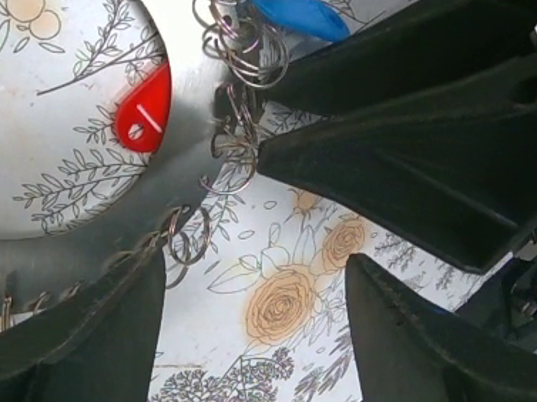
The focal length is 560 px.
> Suppose the robot picks up the blue key at column 299, row 12, then the red key at column 147, row 104. Which way does its hand move between the picks, left or right?
left
> Should a rope on the red key at column 147, row 104 be pulled leftwards to centre it in the frame?
no
